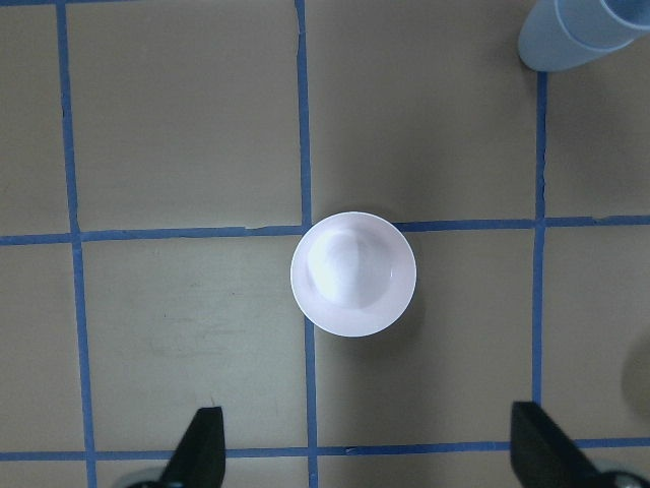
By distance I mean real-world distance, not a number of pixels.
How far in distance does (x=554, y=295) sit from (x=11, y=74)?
1.973 ft

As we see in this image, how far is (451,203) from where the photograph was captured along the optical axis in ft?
1.58

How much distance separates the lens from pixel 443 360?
0.50 meters

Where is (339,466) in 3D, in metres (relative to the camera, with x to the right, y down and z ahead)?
(0.011, 0.241, 0.507)

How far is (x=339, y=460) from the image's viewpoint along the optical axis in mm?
506

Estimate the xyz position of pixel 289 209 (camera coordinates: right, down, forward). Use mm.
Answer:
(-41, -34, 485)

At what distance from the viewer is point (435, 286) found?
0.49 meters

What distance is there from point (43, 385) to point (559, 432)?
536 millimetres

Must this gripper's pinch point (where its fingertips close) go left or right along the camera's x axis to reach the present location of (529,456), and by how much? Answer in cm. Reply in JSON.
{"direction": "right", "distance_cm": 4.5}

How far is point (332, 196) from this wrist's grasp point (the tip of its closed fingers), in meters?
0.34

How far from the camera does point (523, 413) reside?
0.450ft

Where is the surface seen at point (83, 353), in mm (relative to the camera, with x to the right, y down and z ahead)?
(-261, 117, 499)

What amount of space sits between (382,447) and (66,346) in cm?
35.4

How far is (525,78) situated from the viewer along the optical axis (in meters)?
0.47

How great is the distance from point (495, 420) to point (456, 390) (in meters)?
0.05

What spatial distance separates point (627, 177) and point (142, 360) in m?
0.54

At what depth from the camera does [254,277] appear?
0.49 meters

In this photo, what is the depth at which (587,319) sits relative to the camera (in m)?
0.49

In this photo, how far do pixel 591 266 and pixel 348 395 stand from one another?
0.29m

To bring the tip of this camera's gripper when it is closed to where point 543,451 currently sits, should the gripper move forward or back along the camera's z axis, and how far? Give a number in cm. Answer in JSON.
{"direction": "back", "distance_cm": 3.7}

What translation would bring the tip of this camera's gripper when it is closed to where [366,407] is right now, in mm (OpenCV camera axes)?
(27, 116, 341)

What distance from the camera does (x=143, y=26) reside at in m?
0.47
